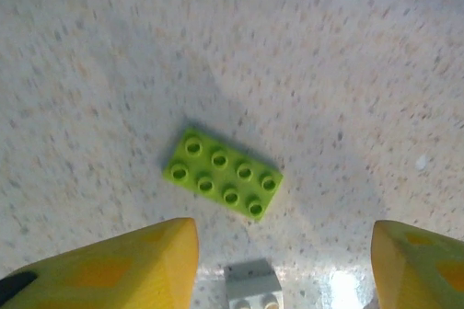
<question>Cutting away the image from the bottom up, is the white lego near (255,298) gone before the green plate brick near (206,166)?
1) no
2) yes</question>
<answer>2</answer>
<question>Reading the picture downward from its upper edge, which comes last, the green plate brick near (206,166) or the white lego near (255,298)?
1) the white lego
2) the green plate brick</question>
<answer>1</answer>
